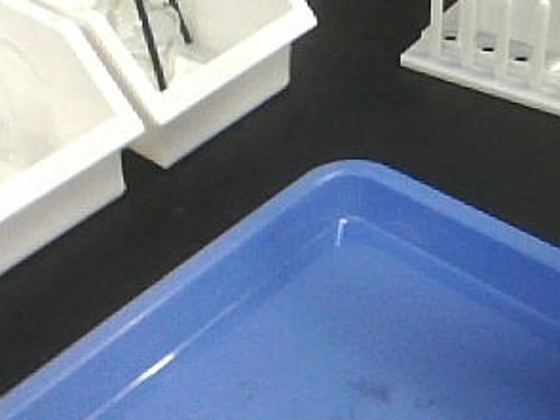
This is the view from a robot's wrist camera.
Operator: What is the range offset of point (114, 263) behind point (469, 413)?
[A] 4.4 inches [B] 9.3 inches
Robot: A
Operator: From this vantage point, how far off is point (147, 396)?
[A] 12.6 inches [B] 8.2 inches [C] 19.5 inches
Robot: C
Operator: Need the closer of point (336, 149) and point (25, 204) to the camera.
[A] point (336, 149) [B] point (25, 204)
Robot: B
